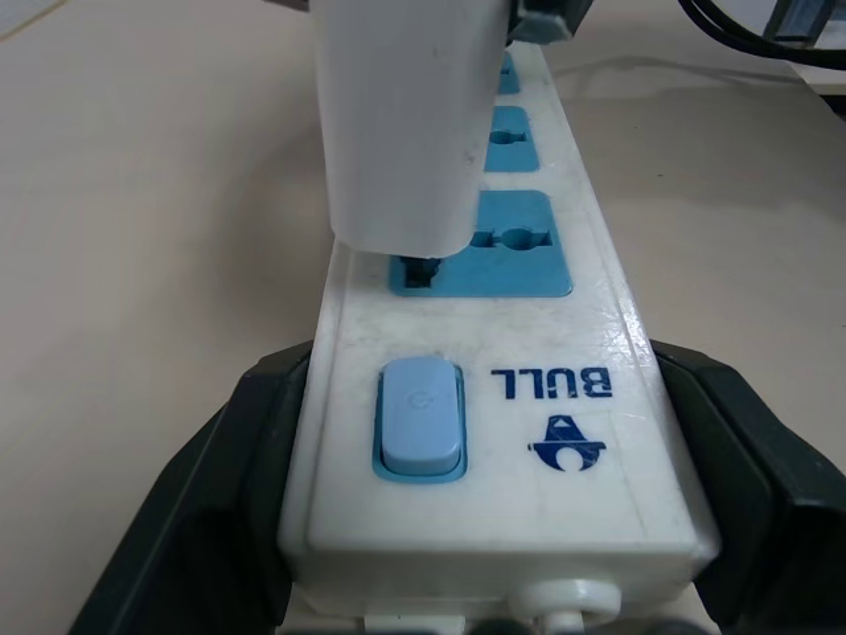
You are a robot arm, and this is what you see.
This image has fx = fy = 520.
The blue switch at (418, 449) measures 12mm across.
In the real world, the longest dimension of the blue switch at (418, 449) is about 19mm.
